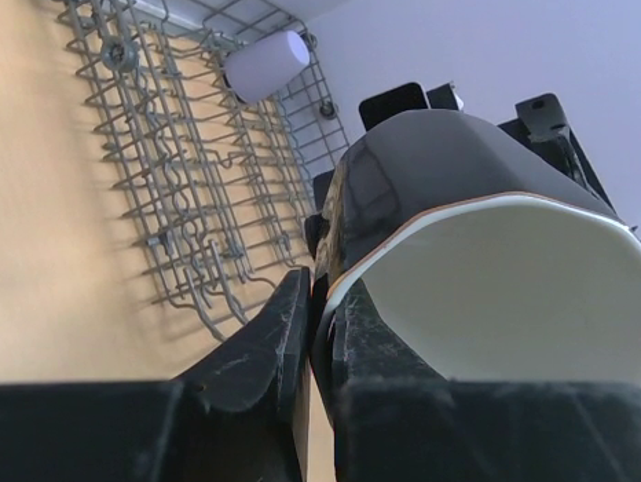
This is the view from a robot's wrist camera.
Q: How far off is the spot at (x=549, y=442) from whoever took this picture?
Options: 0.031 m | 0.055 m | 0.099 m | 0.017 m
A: 0.031 m
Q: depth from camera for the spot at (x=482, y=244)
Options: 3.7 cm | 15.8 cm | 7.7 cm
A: 15.8 cm
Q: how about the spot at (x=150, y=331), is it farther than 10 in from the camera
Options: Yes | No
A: Yes
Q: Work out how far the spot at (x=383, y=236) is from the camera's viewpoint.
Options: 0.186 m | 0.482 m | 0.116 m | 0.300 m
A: 0.116 m
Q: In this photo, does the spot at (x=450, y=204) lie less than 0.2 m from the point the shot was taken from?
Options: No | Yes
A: Yes
